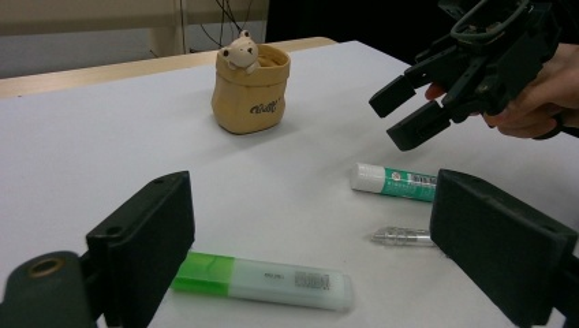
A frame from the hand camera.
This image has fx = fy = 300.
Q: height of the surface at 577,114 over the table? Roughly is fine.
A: The surface at 577,114 is 109 millimetres above the table.
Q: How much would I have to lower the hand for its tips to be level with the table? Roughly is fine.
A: To bring its tips level with the table, the hand must descend 118 millimetres.
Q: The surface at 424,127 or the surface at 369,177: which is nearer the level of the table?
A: The one that's lower is the surface at 369,177.
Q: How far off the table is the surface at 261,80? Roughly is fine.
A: Measured up from the table, the surface at 261,80 is at 66 millimetres.
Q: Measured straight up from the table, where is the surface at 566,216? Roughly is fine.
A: The surface at 566,216 is 0 millimetres above the table.
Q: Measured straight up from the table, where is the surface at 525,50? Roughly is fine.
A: Relative to the table, the height of the surface at 525,50 is 151 millimetres.
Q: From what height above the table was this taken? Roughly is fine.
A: The camera is 195 millimetres above the table.
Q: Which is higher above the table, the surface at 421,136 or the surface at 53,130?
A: The one that's higher is the surface at 421,136.
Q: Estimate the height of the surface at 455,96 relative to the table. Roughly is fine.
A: Relative to the table, the height of the surface at 455,96 is 119 millimetres.
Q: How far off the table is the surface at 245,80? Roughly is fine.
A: Measured up from the table, the surface at 245,80 is at 65 millimetres.
